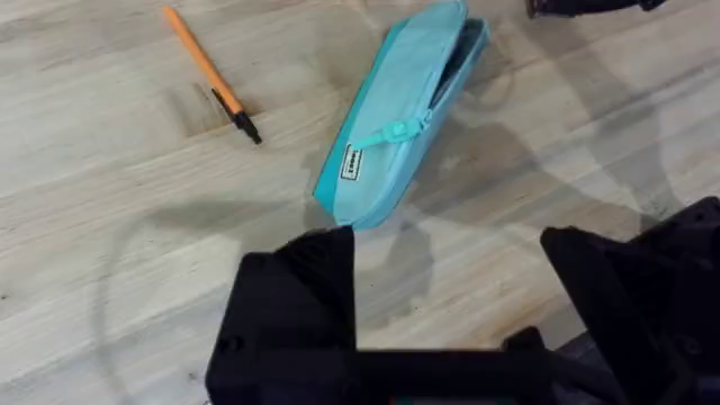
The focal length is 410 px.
Estimate, in the real 3D scene, the distance from the surface at (446, 288) to the surface at (376, 61).
9.7 in

Estimate, in the real 3D scene, the distance from the surface at (140, 110) to the surface at (81, 26).
3.4 in

Estimate, in the real 3D scene, the distance from the surface at (146, 107) to the surface at (219, 191).
3.8 in

How far is the surface at (146, 107) from me, looking through this camera?
14.4 in

For this image, determine the depth of the surface at (140, 110).
14.3 in

Which lies at a shorter distance from the camera: the surface at (446, 288) or the surface at (473, 27)?
The surface at (473, 27)

Estimate the camera's range to the surface at (81, 26).
14.0 in

